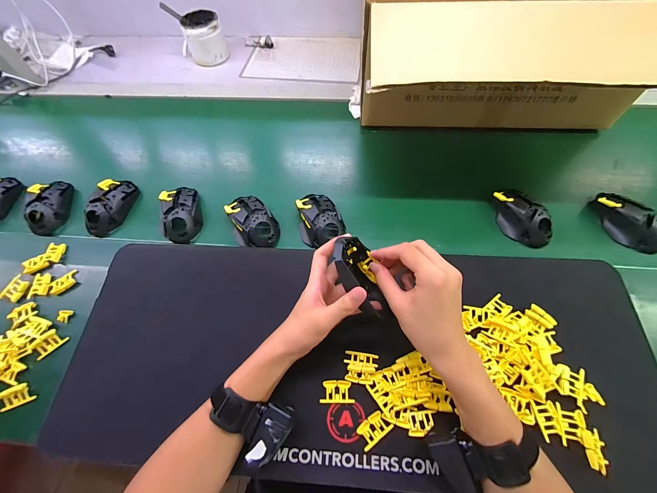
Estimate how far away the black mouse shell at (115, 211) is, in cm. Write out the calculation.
Endpoints: (126, 180), (95, 237)
Real span ≈ 11.9 cm
Apparent span = √((126 - 95)² + (237 - 180)²) = 65 px
Focal length ≈ 280 px
Depth = focal length × real span / apparent span = 280 × 11.9 / 65 = 51.3 cm
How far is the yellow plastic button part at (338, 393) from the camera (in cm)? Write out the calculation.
Endpoints: (319, 401), (354, 401)
Real span ≈ 4.6 cm
Apparent span = 354 - 319 = 35 px
Depth = focal length × real span / apparent span = 280 × 4.6 / 35 = 36.8 cm
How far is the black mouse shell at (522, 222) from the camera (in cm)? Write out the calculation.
Endpoints: (492, 202), (552, 232)
Real span ≈ 11.1 cm
Apparent span = √((552 - 492)² + (232 - 202)²) = 67 px
Depth = focal length × real span / apparent span = 280 × 11.1 / 67 = 46.4 cm
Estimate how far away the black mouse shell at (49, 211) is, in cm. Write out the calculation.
Endpoints: (51, 182), (50, 236)
Real span ≈ 10.0 cm
Apparent span = √((51 - 50)² + (236 - 182)²) = 54 px
Depth = focal length × real span / apparent span = 280 × 10.0 / 54 = 51.9 cm
